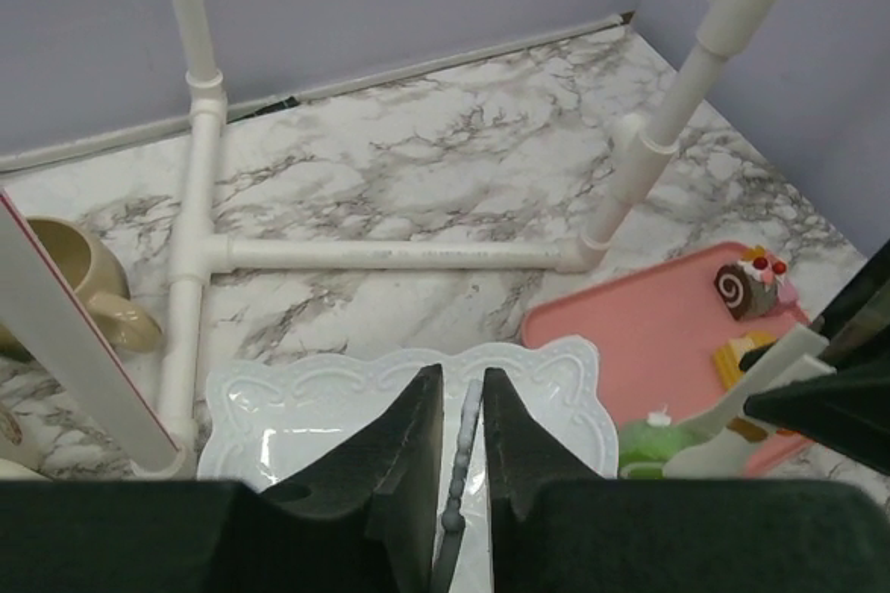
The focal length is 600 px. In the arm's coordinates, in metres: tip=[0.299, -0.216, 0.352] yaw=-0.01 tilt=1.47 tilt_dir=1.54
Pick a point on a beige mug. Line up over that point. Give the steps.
Beige mug: at (85, 263)
Spot straight below the gripper: (380, 590)
Error right in the picture ≈ -0.237 m
Error up in the picture ≈ 0.196 m
Picture right, in the arm's axes = (cos(yaw), sin(yaw)) = (cos(-0.01), sin(-0.01)) = (1.000, -0.010)
Picture up, in the arm's axes = (-sin(yaw), cos(yaw)) = (0.010, 1.000)
Move = error right · picture right + error up · picture up = -0.237 · (1.000, -0.010) + 0.196 · (0.010, 1.000) = (-0.235, 0.198) m
Target = tip + move = (0.299, -0.216) + (-0.235, 0.198) = (0.064, -0.018) m
Distance to move = √((-0.235)² + 0.198²) = 0.307 m
Already lined up (within 0.02 m)? 0.307 ≥ 0.02, so no
